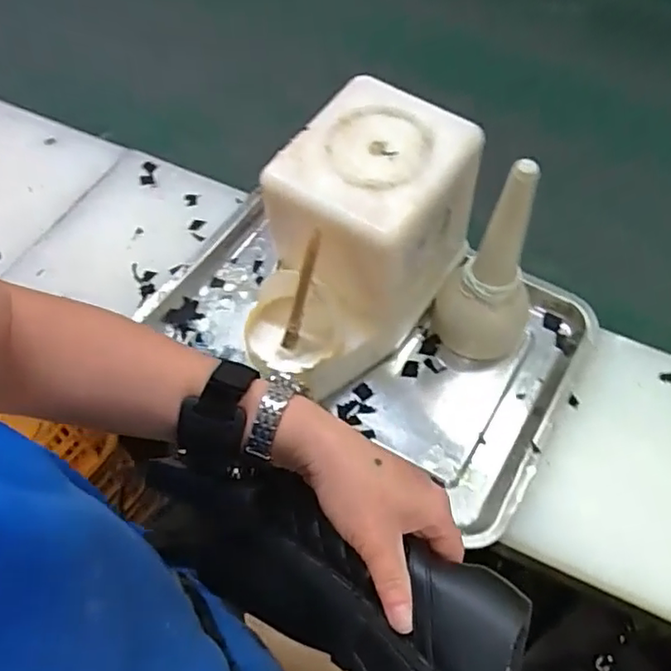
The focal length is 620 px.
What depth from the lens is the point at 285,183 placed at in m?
0.49

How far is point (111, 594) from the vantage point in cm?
20.5

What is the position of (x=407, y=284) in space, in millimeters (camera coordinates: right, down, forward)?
(62, -40, 524)

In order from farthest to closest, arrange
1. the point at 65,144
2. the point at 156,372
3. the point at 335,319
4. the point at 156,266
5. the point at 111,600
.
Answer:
the point at 65,144 → the point at 156,266 → the point at 335,319 → the point at 156,372 → the point at 111,600

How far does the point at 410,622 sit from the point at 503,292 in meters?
0.32

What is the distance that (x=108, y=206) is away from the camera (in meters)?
0.70

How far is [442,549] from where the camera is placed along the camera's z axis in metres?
0.34

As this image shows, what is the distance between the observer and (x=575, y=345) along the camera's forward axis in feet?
1.96

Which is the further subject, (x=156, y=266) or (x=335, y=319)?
(x=156, y=266)

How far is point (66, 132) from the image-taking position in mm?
759

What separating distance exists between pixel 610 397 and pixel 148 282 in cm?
46.9

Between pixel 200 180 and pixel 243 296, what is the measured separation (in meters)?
0.17

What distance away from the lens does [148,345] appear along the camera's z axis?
0.35m

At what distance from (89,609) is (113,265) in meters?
0.51

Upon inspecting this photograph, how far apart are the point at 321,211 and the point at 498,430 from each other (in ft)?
0.82

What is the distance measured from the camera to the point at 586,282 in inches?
29.10

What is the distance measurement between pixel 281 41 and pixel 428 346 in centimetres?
79.4

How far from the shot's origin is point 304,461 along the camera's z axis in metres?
0.33

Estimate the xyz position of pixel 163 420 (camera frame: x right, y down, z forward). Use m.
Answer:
(-0.094, 0.049, 0.345)

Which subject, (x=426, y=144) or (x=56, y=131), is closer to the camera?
(x=426, y=144)

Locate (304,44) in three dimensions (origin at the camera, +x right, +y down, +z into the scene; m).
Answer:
(-0.052, -0.533, 1.208)

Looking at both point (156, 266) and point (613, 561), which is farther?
point (156, 266)

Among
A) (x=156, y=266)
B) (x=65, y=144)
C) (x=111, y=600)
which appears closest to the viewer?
(x=111, y=600)
